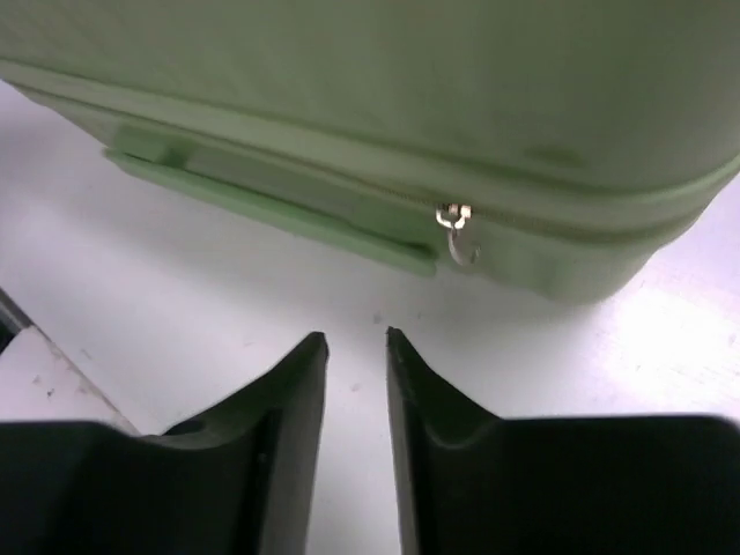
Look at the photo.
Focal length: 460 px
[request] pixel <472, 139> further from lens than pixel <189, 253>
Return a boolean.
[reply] false
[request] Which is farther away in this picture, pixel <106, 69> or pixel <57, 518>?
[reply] Farther: pixel <106, 69>
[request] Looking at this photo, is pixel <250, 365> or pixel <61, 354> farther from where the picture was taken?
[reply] Farther: pixel <61, 354>
